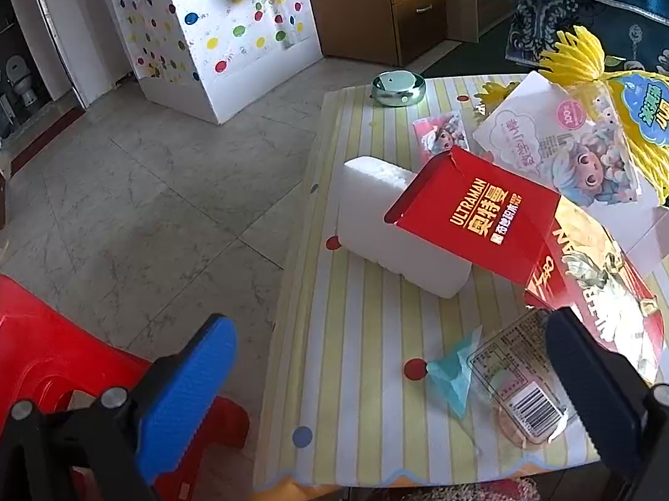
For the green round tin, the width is 6.6 centimetres.
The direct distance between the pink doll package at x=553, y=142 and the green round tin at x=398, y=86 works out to 25.7 centimetres.
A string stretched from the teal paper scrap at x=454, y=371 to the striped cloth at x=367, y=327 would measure 6.9 centimetres.
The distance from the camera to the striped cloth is 25.4 centimetres.
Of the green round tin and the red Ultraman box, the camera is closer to the red Ultraman box.
